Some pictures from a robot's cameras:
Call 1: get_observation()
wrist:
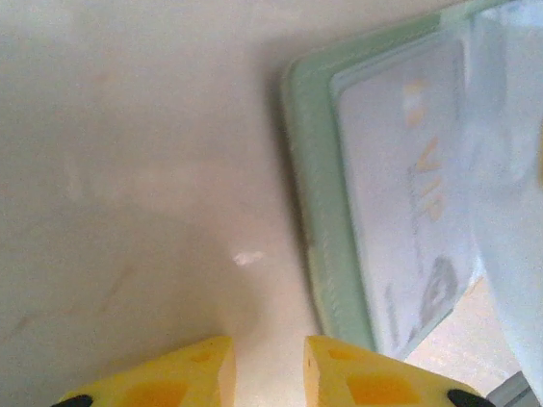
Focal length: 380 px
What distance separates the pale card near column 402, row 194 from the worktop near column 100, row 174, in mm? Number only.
83
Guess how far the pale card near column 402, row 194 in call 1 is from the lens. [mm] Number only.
112
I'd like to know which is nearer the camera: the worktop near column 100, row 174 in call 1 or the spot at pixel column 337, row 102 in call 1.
worktop near column 100, row 174 in call 1
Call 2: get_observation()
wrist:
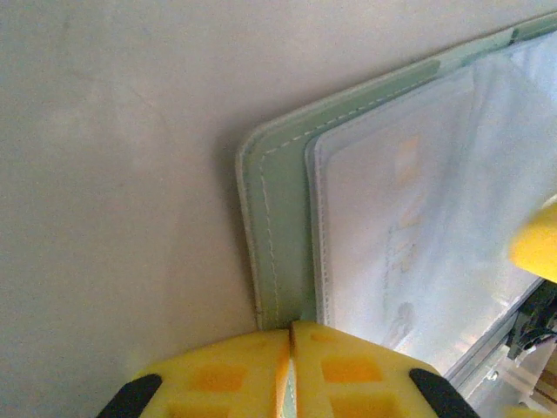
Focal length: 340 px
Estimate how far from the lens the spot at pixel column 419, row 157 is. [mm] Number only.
95
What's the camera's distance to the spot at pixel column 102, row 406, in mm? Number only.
62
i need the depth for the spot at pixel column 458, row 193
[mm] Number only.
122
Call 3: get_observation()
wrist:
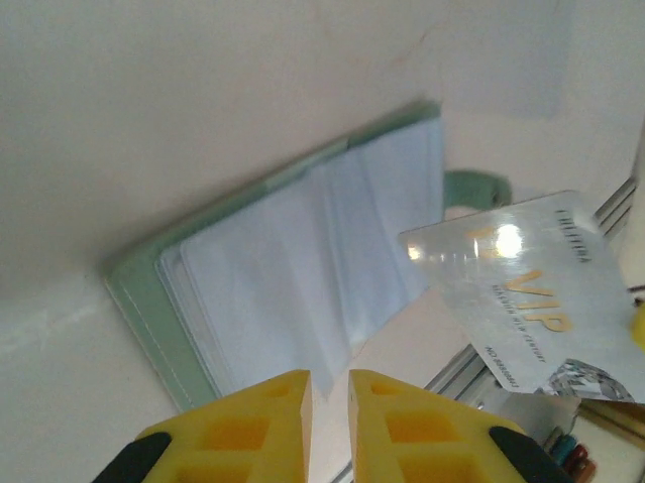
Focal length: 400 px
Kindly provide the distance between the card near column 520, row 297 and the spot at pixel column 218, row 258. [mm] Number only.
106
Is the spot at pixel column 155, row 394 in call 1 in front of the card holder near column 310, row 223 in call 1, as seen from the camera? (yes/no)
yes
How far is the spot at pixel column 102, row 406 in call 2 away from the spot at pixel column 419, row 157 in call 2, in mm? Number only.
93
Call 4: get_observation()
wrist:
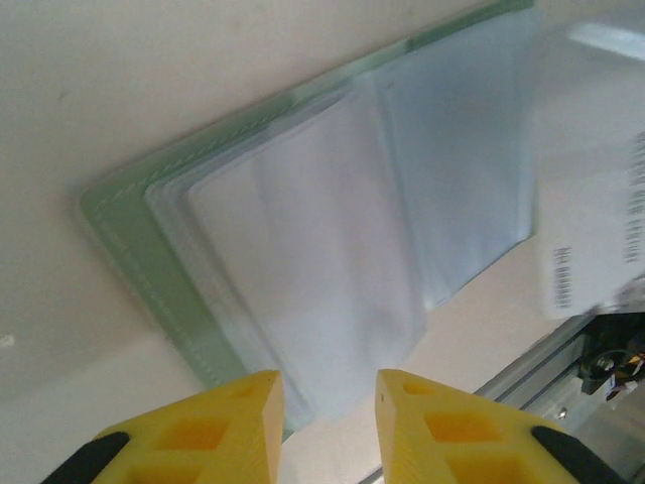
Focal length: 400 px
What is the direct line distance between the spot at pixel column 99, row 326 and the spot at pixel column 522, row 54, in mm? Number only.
164
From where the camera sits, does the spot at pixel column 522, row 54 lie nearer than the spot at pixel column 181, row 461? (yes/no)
no
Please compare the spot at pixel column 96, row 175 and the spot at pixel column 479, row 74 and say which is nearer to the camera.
spot at pixel column 96, row 175
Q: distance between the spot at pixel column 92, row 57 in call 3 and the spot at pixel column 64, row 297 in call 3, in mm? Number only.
64
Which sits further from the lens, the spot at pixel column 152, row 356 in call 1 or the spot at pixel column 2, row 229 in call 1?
spot at pixel column 152, row 356 in call 1
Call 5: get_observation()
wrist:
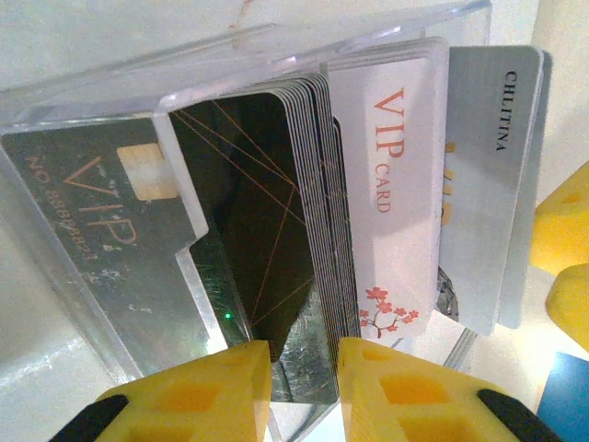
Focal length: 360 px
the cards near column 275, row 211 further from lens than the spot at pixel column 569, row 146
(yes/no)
no
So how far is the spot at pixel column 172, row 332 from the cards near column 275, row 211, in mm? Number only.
40
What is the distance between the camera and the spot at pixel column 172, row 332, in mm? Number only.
83
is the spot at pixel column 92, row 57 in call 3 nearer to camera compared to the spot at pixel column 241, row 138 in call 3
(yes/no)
yes
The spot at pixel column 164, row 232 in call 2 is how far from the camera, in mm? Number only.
56
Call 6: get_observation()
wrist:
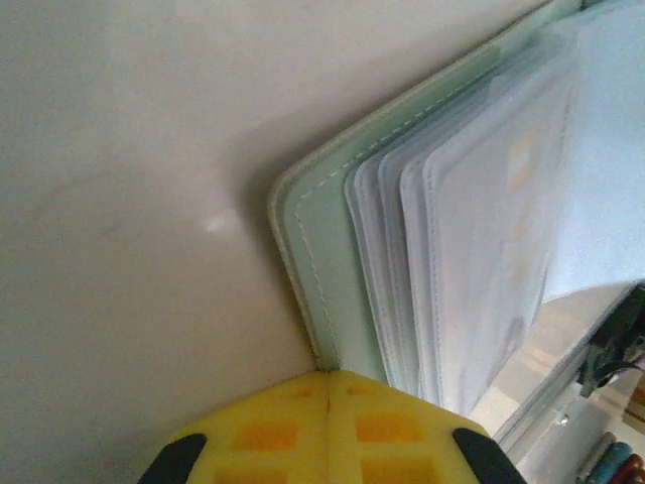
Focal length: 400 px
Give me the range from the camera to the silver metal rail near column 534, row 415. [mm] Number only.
255
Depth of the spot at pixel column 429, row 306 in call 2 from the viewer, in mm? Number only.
150
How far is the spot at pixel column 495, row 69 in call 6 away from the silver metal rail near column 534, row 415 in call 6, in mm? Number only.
249
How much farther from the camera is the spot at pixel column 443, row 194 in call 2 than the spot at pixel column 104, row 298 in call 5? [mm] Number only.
30
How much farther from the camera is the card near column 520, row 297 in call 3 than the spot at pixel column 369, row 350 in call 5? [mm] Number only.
55
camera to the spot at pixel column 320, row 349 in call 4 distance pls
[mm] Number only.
144
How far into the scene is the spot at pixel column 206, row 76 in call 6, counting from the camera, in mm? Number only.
50
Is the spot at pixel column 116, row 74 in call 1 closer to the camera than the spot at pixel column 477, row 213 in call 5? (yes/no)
yes
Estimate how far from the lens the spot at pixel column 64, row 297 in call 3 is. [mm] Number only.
110
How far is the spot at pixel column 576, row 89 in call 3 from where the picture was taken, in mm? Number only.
314
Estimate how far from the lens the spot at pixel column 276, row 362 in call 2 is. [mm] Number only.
67
